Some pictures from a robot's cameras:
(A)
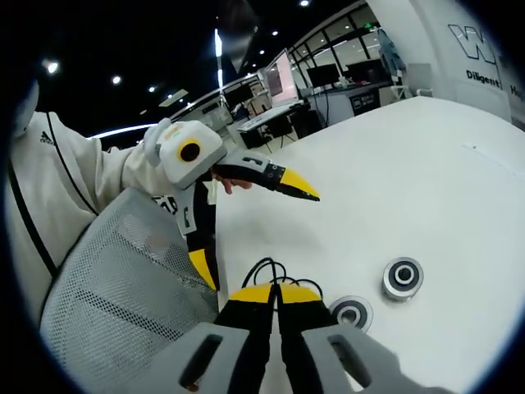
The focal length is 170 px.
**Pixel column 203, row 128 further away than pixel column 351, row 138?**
no

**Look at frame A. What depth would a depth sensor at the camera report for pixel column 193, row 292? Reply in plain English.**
In camera coordinates, pixel column 193, row 292 has a depth of 20.5 centimetres.

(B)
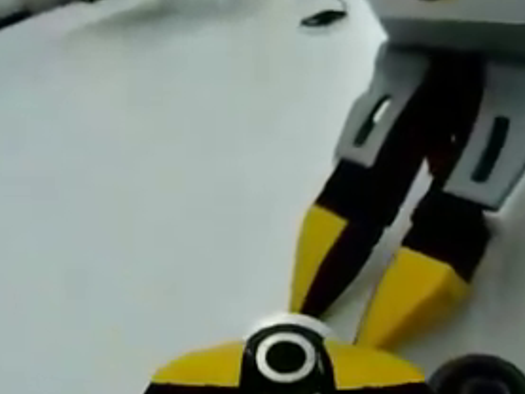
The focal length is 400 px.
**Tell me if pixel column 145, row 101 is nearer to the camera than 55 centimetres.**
yes

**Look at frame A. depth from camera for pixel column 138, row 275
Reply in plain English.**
Seen from the camera, pixel column 138, row 275 lies at a depth of 15.9 centimetres.

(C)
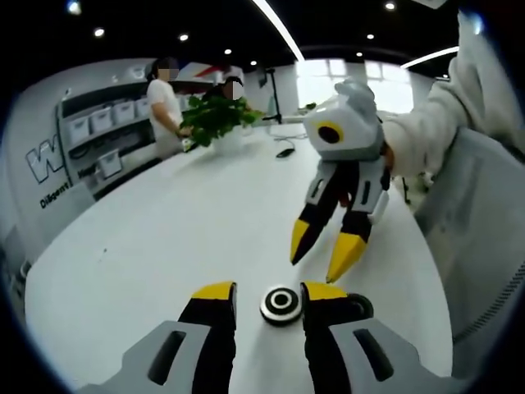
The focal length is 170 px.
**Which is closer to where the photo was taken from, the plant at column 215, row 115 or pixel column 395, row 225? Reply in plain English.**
In the depth comparison of the plant at column 215, row 115 and pixel column 395, row 225, the closer one is pixel column 395, row 225.

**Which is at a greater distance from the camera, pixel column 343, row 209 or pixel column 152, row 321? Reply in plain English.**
For pixel column 343, row 209 versus pixel column 152, row 321, the deeper object is pixel column 343, row 209.

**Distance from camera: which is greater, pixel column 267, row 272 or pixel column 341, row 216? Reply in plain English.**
Between pixel column 267, row 272 and pixel column 341, row 216, the one lying at greater depth is pixel column 341, row 216.

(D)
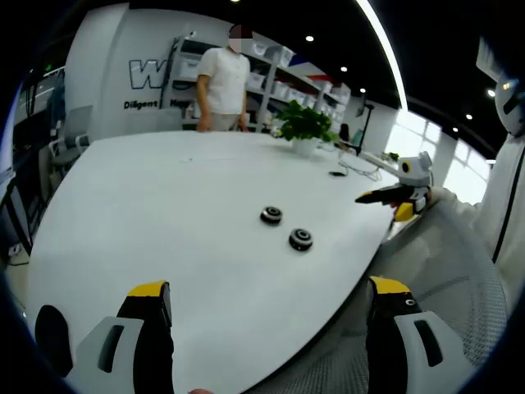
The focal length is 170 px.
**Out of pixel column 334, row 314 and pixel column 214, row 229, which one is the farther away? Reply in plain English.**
Of pixel column 334, row 314 and pixel column 214, row 229, the more remote from the camera is pixel column 214, row 229.

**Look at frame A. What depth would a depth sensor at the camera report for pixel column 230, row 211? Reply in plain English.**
The depth of pixel column 230, row 211 is 36.8 centimetres.

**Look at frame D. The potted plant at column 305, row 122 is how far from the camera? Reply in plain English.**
The distance between the lens and the potted plant at column 305, row 122 is 83.2 centimetres.

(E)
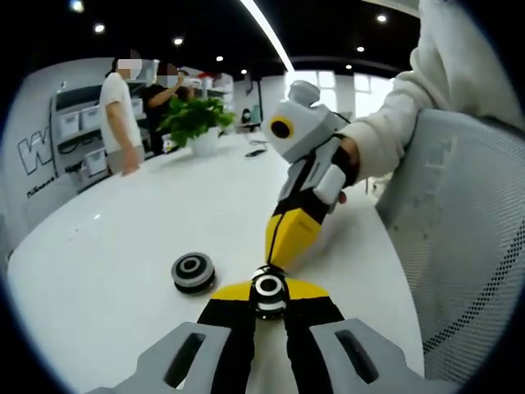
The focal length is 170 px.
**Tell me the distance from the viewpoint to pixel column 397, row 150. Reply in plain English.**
Measured from the camera, pixel column 397, row 150 is 19.6 centimetres away.

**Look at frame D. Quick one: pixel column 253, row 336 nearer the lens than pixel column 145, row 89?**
yes

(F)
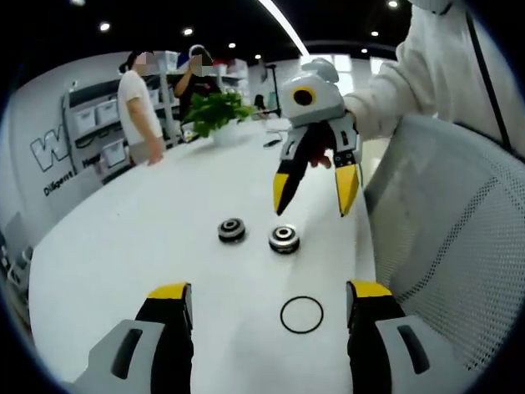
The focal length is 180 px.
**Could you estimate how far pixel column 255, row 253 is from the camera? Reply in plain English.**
The z-distance from the camera to pixel column 255, row 253 is 23.0 centimetres.

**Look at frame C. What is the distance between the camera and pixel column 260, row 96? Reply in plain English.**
Judging by eye, pixel column 260, row 96 is 430.8 centimetres from the camera.

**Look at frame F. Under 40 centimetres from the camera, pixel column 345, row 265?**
yes

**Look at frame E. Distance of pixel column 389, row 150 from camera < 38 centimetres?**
yes

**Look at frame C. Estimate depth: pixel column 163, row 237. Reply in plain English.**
Pixel column 163, row 237 appears at a camera distance of 27.9 centimetres.

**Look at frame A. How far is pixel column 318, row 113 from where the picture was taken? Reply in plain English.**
Pixel column 318, row 113 appears at a camera distance of 225.0 centimetres.

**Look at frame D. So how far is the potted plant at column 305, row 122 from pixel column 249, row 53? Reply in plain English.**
The segment joining the potted plant at column 305, row 122 and pixel column 249, row 53 has a length of 185.9 centimetres.

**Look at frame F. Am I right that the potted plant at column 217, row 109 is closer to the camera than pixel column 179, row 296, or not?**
no

